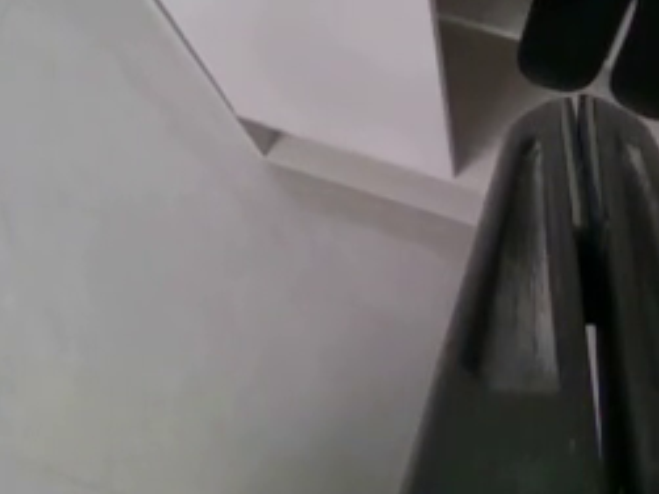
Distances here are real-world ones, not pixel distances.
Q1. Let me check the distance from the point at <557, 22> to the point at <145, 56>.
A1. 68.7cm.

Q2. Report the depth value at the point at <45, 35>.
A2. 129.2cm.

Q3. How far is the point at <45, 35> away from the point at <64, 405>?
A3. 51.2cm.

